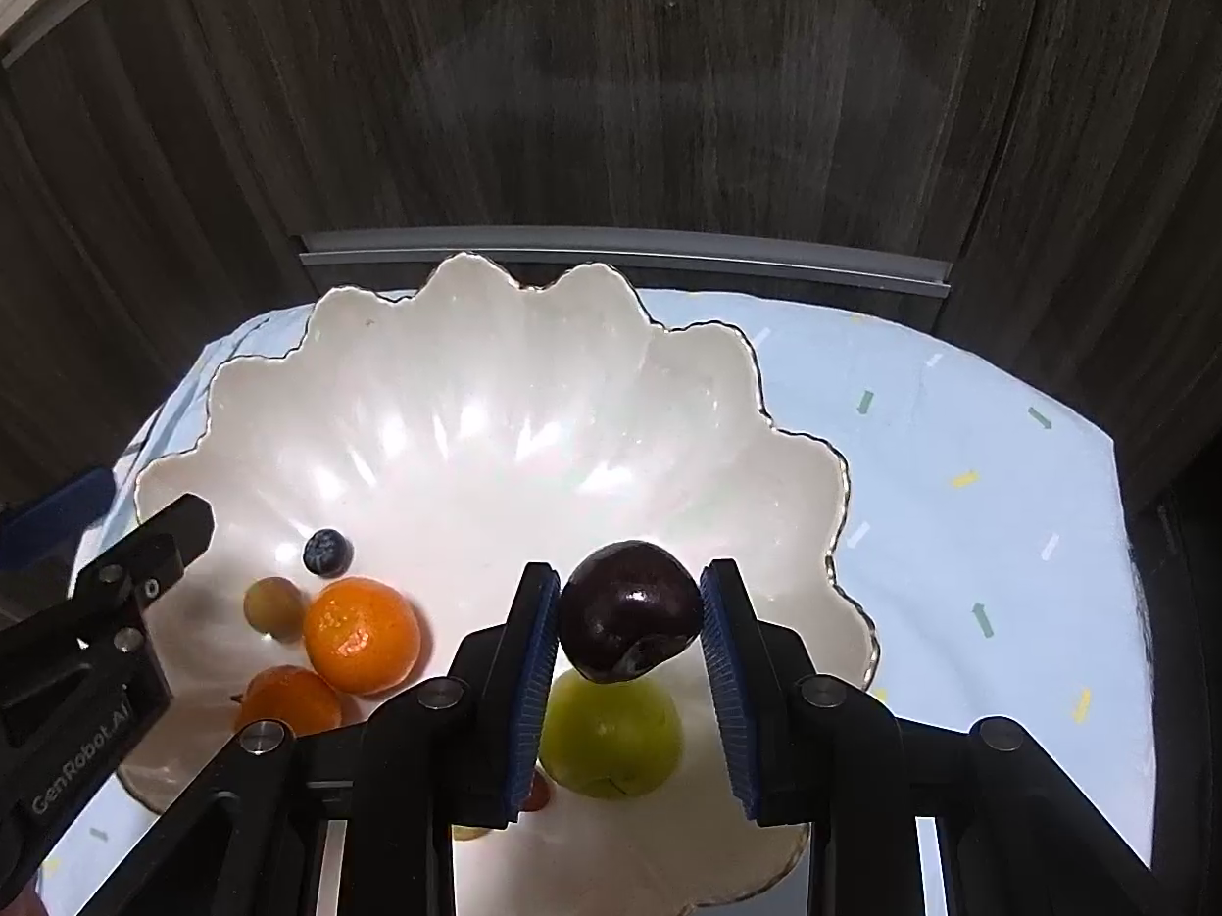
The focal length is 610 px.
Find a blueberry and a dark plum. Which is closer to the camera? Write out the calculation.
Blueberry: at (325, 554), depth ≈ 23.2 cm
Dark plum: at (629, 608), depth ≈ 10.8 cm
Depths: 10.8 < 23.2
Closer to the camera: dark plum
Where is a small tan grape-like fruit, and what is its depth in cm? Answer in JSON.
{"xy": [273, 607], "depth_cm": 21.4}
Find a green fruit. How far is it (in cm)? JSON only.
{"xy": [611, 736], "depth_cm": 16.1}
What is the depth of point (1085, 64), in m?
0.253
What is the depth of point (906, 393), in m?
0.280
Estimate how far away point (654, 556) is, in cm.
11.4
